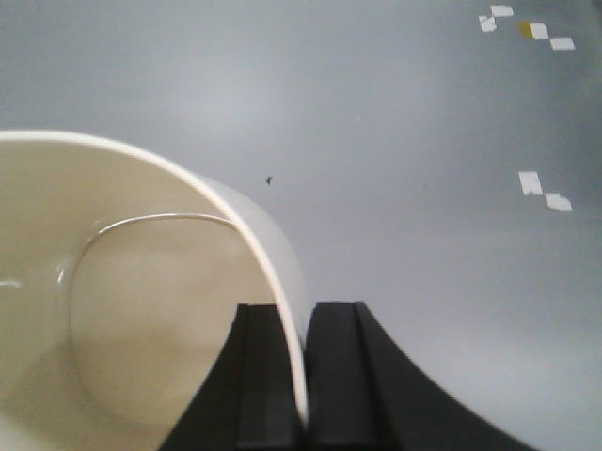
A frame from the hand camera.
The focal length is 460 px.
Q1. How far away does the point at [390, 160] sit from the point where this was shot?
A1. 135.8 centimeters.

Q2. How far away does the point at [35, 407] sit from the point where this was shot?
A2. 14.8 centimeters.

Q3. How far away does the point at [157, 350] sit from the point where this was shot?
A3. 16.6 centimeters.

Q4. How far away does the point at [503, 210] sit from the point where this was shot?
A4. 111.8 centimeters.

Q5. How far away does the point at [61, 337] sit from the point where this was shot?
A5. 16.0 centimeters.

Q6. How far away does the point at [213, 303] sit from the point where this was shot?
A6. 16.7 centimeters.

